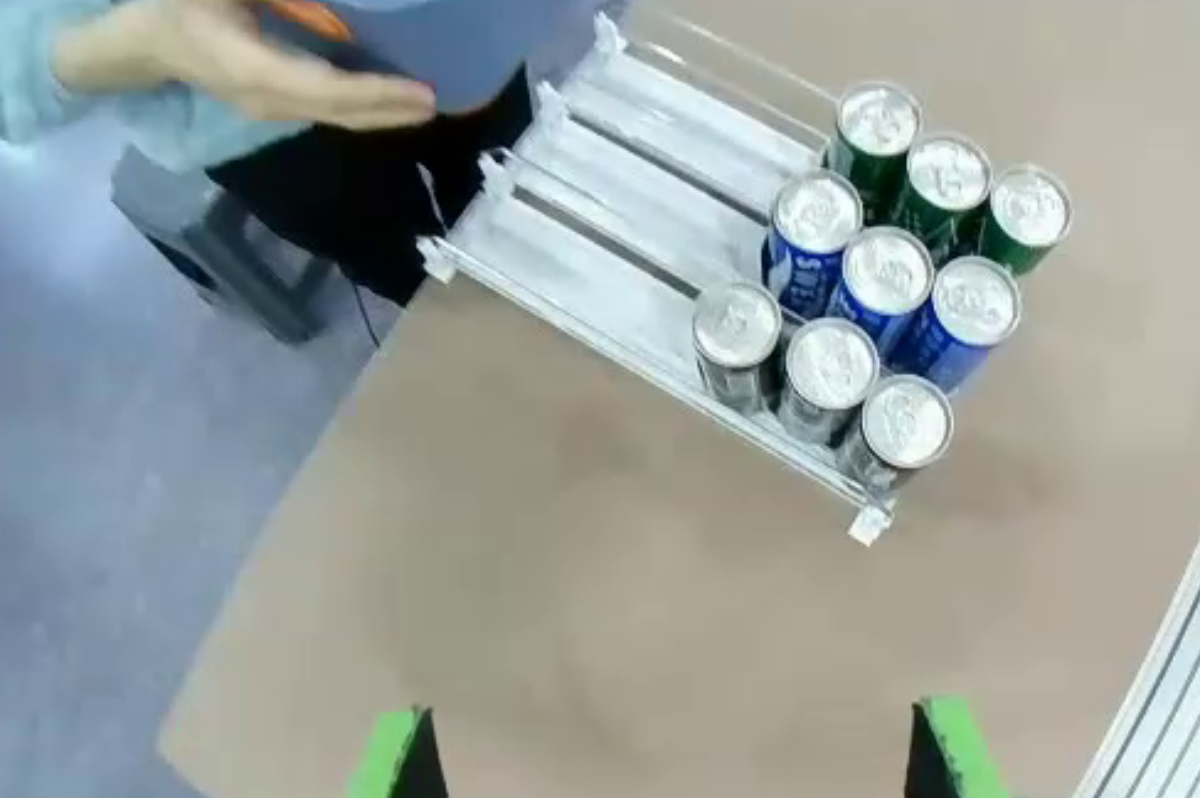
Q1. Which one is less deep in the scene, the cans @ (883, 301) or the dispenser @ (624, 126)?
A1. the cans

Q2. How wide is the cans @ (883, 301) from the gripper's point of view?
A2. 46 millimetres

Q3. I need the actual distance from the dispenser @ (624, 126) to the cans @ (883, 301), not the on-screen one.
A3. 286 millimetres

